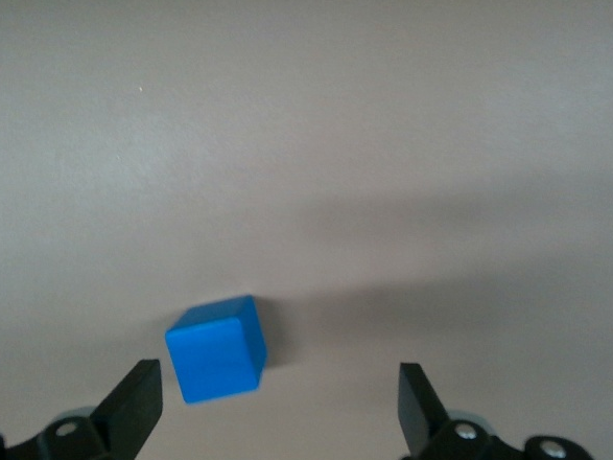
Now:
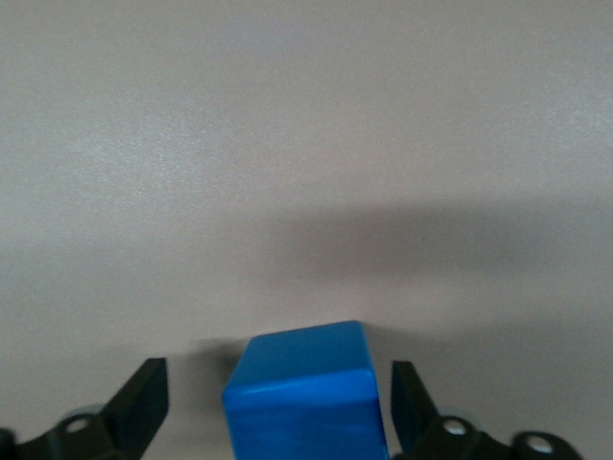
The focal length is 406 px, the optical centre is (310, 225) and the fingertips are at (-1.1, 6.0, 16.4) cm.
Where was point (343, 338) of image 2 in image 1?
[236, 303]
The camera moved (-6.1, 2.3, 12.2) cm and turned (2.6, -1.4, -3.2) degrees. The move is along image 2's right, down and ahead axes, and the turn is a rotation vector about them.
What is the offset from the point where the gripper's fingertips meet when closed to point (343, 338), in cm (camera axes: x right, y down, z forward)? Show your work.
Match in image 1: (236, 303)
Lens distortion: small
With the camera's turn undone = (236, 303) rotated by (-2.6, 1.4, 3.2) degrees = (241, 318)
Disparity in x = 241 - 343 = -102 px
Pixels from centre = 241 - 310 = -69 px
Depth = (focal length · move right - pixels from centre · move ahead) / disparity = (406 · (-6.1) - (-69) · 12.2) / (-102) = (-2476.6 - (-841.8)) / (-102) = -1634.8 / (-102) = 16.0 cm
Right of the camera = (x - centre x) · depth / focal length = (343 - 310) · 16.0 / 406 = 1.3 cm
Down from the camera = (y - centre y) · depth / focal length = (338 - 225) · 16.0 / 406 = 4.5 cm
Offset = (right, down, depth) - fingertips = (1.3, 4.5, 16.0) - (-1.1, 6.0, 16.4) = (2.4, -1.5, -0.4) cm
Between the fingers? maybe
